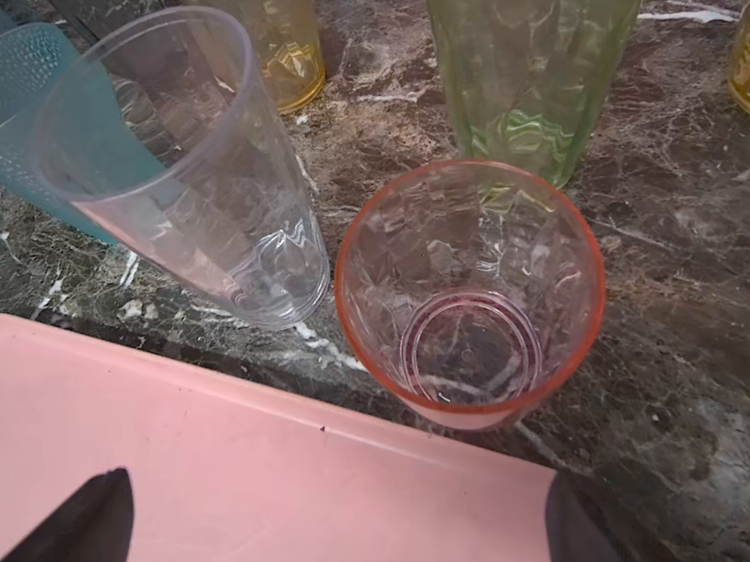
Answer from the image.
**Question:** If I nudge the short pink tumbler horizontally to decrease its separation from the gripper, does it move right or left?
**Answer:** Left.

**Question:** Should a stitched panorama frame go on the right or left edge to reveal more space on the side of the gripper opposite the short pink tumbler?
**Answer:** Left.

